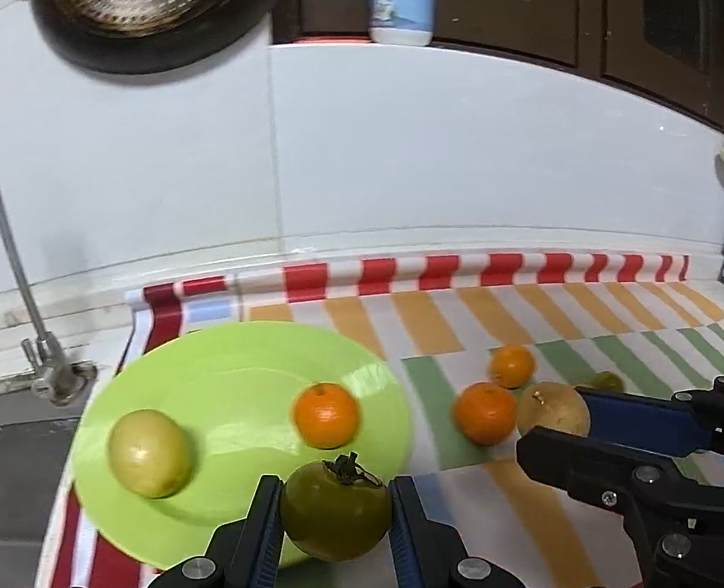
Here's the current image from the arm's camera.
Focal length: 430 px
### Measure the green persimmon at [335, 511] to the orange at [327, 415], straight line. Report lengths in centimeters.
14.5

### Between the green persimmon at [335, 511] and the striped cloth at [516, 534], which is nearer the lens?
green persimmon

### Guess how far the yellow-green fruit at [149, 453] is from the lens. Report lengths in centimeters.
19.6

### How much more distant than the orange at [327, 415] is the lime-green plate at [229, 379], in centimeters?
6.8

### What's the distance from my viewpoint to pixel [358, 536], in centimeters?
9.5

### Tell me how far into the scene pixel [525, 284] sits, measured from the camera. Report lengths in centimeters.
47.2

